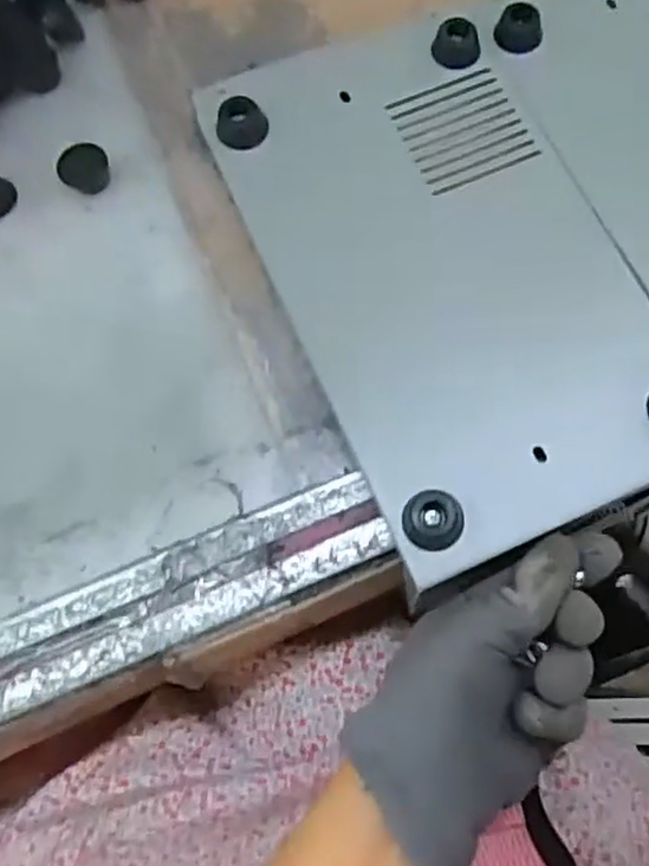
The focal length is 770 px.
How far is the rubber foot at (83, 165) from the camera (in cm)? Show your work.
Edges: (55, 168), (110, 168)
True span ≈ 2.8 cm
Apparent span = 110 - 55 = 55 px
Distance = focal length × true span / apparent span = 770 × 2.8 / 55 = 39.2 cm
